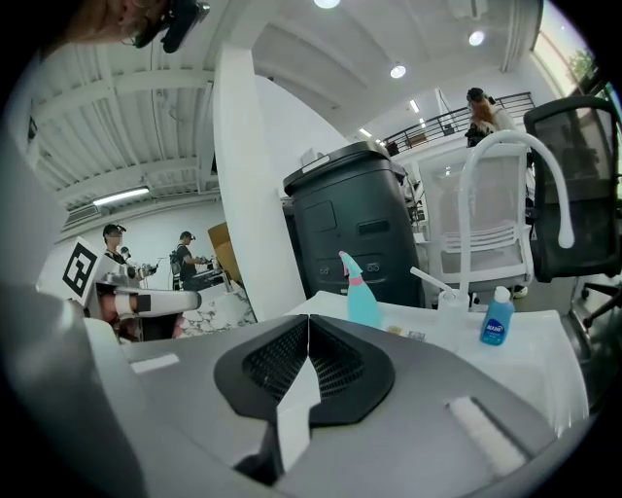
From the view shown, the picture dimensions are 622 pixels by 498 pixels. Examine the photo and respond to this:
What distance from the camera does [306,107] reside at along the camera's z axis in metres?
2.22

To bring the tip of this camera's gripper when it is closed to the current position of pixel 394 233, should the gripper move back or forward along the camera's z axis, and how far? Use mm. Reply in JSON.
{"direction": "forward", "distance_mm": 406}

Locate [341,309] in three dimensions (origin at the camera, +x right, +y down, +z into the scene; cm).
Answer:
(9.0, 20.1, 41.6)

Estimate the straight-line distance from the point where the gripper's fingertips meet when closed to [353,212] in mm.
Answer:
521

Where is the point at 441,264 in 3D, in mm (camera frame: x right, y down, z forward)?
(535, 85, 484)

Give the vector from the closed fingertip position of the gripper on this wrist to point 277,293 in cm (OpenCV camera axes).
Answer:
(-15.8, 18.5, 56.2)

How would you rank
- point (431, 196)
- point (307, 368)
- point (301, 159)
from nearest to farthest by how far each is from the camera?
1. point (307, 368)
2. point (431, 196)
3. point (301, 159)

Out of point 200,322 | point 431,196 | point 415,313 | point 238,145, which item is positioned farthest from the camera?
point 200,322

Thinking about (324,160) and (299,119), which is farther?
(299,119)

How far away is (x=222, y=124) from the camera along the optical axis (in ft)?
1.71

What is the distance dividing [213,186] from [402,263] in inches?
155.43

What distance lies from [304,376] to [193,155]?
3.39 meters

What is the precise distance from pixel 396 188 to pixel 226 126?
822 mm

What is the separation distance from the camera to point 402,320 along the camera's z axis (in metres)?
0.29

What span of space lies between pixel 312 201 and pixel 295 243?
291mm

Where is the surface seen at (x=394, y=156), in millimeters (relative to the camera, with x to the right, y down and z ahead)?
(3053, -3255, 4549)

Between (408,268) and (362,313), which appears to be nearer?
(362,313)

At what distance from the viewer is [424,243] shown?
0.55 metres

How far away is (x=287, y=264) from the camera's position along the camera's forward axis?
0.71 m

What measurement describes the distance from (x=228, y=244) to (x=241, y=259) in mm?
1106

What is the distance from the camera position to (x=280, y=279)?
0.68 meters

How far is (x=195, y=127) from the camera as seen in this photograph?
1.43m

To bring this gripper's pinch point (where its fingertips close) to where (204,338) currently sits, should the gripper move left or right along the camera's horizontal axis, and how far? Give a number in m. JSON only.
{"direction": "left", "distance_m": 0.043}

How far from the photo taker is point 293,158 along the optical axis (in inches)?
71.72

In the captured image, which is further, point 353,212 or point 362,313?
point 353,212

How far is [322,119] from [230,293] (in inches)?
132.88

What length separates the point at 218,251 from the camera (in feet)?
4.91
